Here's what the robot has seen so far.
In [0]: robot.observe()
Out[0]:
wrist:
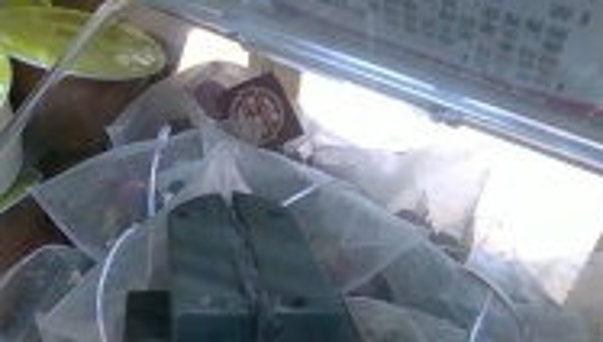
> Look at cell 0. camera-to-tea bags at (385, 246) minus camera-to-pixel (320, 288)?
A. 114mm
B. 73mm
B
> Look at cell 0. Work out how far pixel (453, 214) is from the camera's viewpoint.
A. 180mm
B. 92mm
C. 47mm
A
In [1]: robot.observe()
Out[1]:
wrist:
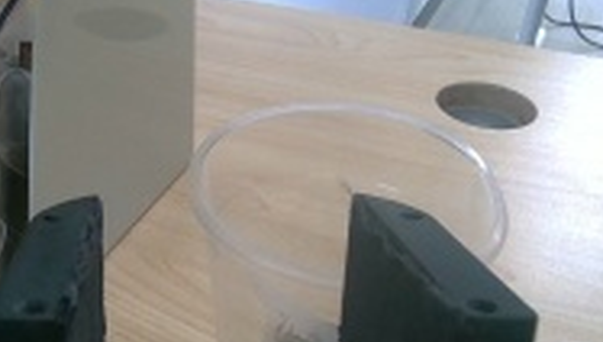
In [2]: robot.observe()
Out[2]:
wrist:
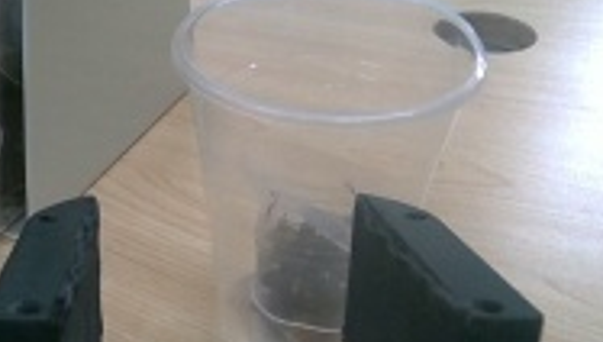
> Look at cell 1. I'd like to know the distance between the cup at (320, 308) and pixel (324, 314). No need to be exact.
2mm
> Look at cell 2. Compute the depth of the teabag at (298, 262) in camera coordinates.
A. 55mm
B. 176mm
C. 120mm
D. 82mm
B
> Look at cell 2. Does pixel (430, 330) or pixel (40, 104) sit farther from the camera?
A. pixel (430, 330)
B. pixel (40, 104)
B
